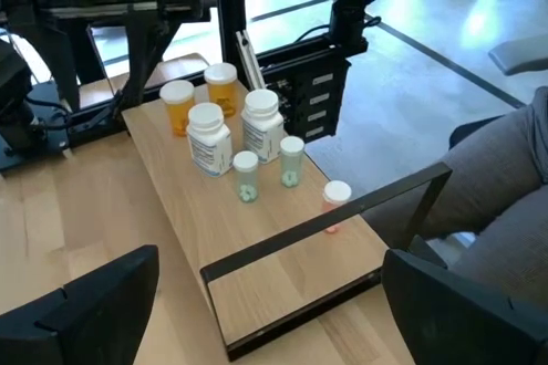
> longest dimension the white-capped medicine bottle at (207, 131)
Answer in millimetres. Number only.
89
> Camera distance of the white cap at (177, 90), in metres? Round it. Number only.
0.47
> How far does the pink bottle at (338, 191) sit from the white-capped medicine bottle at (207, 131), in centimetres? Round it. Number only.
16
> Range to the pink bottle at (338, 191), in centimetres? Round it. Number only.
35
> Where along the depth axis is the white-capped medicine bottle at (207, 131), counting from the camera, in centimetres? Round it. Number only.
41
